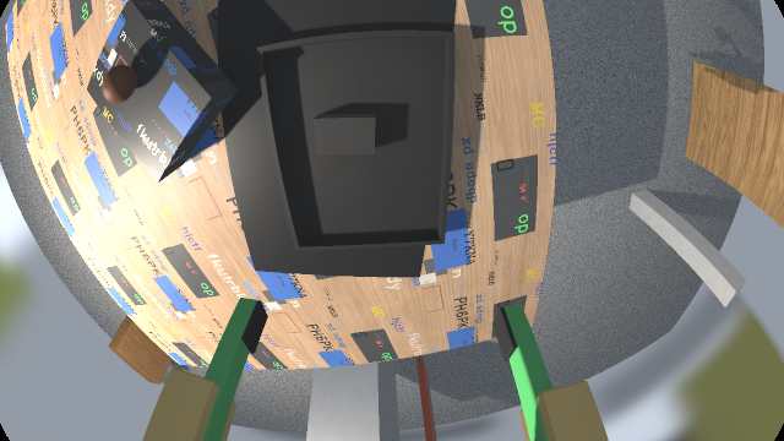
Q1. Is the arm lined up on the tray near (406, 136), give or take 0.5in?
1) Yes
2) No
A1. 2

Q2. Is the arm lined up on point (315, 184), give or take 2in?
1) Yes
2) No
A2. 2

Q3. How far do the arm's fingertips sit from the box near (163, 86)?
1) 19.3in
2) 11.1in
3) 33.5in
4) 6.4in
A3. 2

